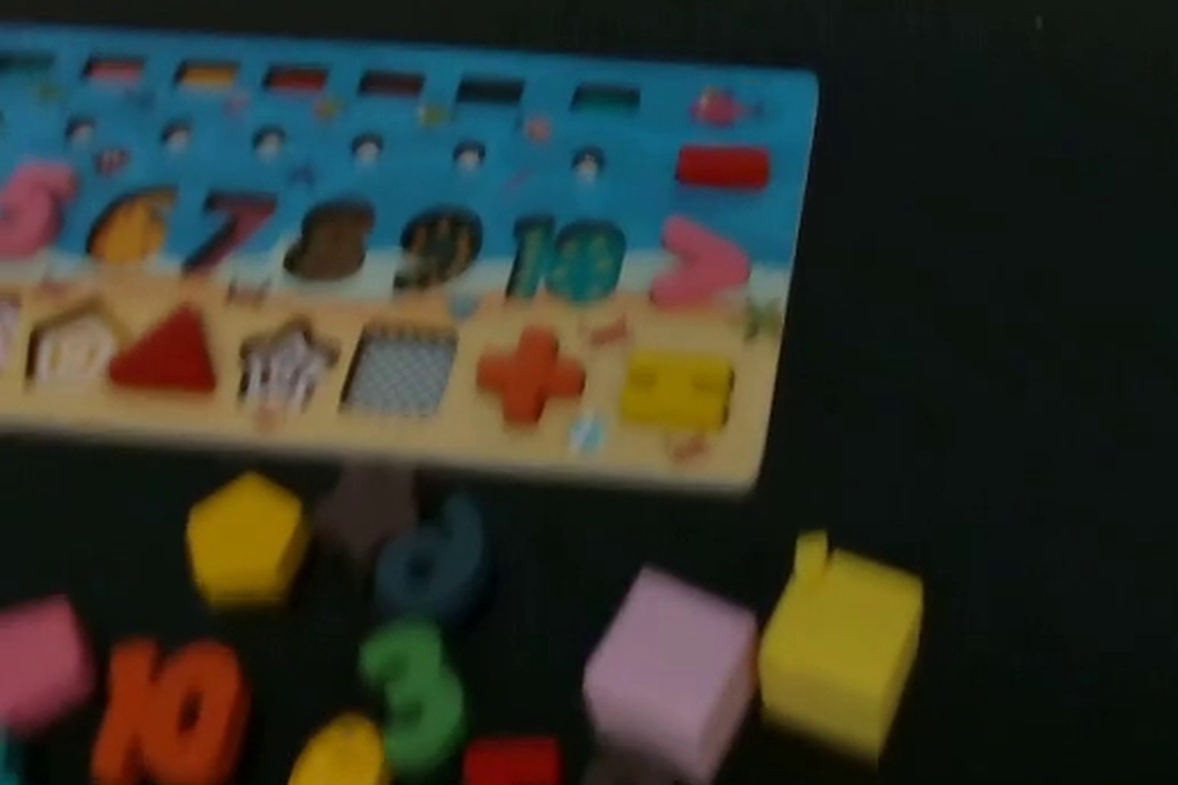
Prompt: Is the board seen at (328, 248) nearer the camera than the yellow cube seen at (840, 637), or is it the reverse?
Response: yellow cube

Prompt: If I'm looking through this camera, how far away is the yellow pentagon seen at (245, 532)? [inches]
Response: 17.2

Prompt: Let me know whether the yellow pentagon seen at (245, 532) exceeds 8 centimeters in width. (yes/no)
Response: No

